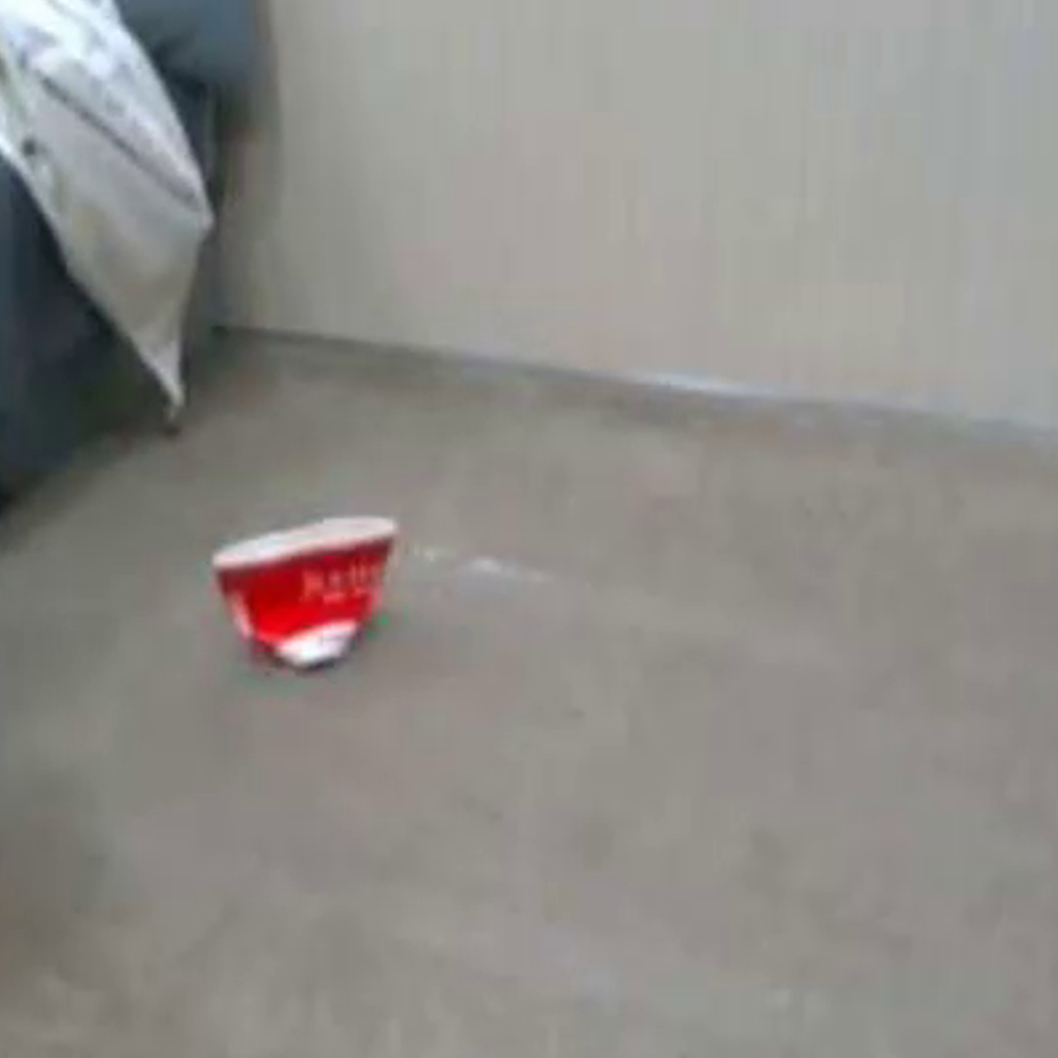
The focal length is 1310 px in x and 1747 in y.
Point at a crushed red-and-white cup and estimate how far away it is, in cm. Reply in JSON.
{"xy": [305, 583], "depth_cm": 113.7}
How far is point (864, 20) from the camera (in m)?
1.418
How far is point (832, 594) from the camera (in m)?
1.210
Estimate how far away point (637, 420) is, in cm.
152.6
